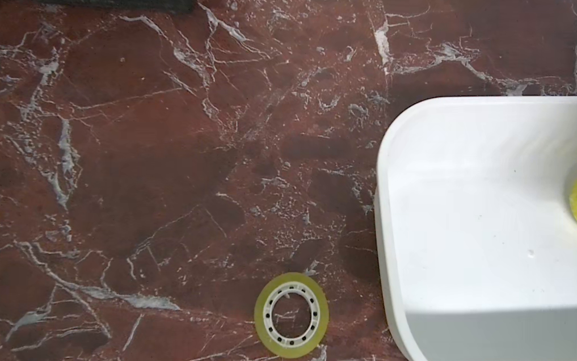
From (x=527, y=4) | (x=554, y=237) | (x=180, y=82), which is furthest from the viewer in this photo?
(x=527, y=4)

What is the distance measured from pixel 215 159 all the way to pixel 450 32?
234mm

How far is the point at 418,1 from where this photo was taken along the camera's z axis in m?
0.35

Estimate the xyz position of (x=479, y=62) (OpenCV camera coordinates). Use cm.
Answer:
(16.9, -9.7, 32.6)

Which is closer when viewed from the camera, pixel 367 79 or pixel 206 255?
pixel 206 255

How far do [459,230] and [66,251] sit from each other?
0.27m

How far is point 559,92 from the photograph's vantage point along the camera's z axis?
1.033ft

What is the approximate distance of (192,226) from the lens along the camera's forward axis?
27.2 centimetres

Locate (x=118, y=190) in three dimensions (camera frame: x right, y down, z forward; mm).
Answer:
(-119, 7, 281)

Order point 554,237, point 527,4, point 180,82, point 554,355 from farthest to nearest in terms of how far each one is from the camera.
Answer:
point 527,4 → point 180,82 → point 554,237 → point 554,355

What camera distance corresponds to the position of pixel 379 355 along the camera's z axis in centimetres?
24.1

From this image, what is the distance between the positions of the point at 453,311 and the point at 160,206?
21.3 centimetres

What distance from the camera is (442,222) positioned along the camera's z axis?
26.8cm

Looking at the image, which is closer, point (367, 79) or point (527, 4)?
point (367, 79)

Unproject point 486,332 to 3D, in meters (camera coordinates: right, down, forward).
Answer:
(0.131, 0.094, 0.241)

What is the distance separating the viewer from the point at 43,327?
0.815 feet

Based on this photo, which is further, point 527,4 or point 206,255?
point 527,4

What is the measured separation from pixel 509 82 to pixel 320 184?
0.624 ft

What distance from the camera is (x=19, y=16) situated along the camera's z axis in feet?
1.10

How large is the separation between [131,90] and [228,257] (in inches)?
5.83

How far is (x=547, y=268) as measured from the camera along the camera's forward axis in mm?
256

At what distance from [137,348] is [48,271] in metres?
0.08

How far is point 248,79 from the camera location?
317 mm
